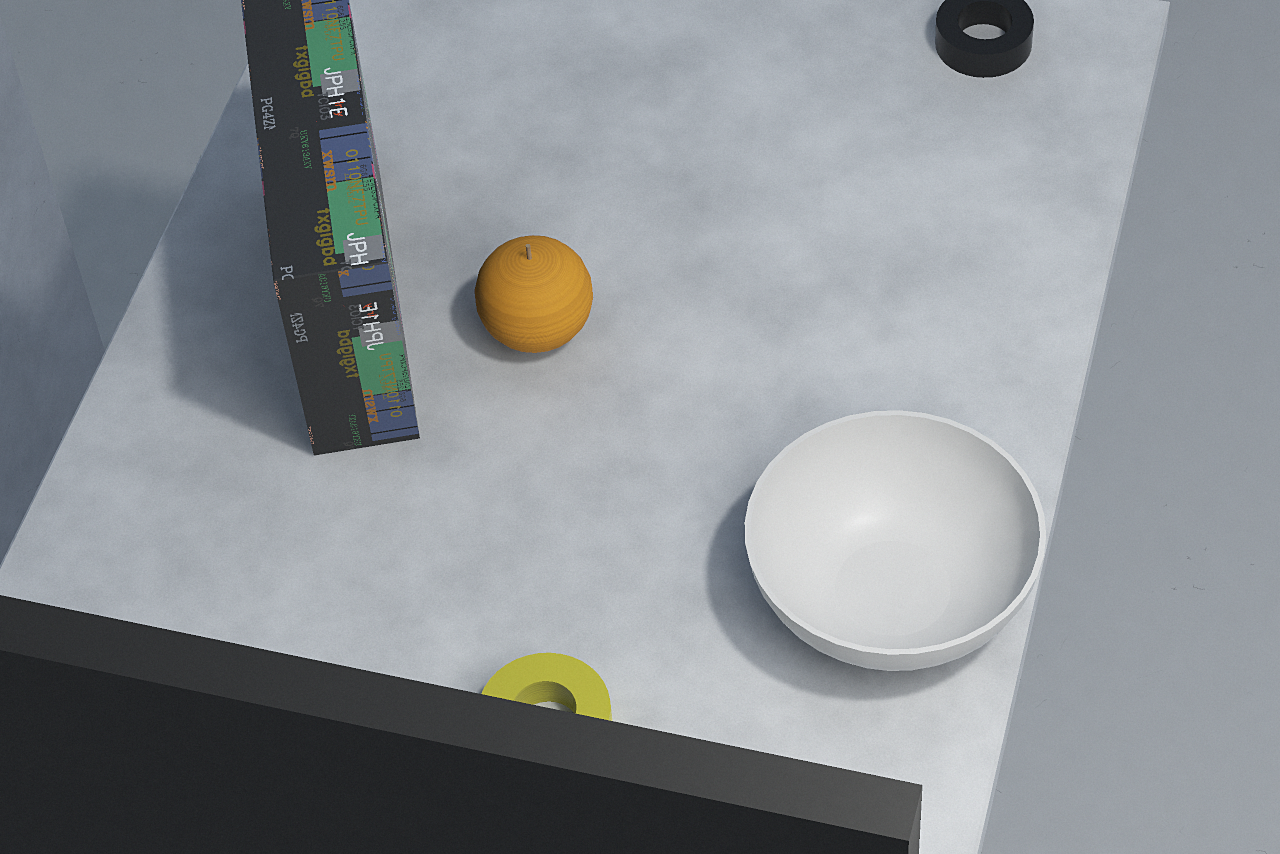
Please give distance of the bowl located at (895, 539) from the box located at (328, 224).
0.33 m
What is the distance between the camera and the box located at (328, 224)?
It's roughly 1.44 m from the lens.
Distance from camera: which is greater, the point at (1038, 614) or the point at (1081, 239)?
The point at (1038, 614) is further away.
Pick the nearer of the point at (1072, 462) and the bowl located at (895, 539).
Going with the bowl located at (895, 539).
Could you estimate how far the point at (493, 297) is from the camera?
I'd say 1.54 m.
